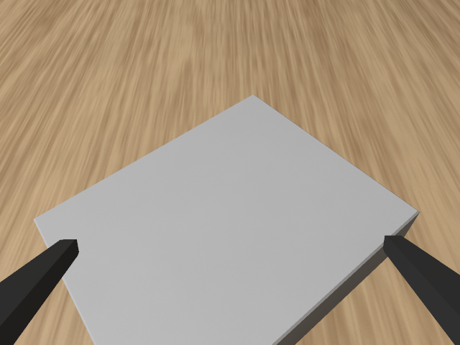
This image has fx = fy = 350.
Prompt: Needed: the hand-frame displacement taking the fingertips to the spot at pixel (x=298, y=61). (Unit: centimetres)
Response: 5.1 cm right, 5.9 cm up, 16.1 cm forward

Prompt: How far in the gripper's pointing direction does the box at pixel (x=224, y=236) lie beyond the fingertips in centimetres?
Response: 1.0 cm

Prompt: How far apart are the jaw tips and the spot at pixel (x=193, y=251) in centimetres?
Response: 1.6 cm

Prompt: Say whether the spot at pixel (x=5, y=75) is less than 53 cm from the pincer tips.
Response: yes

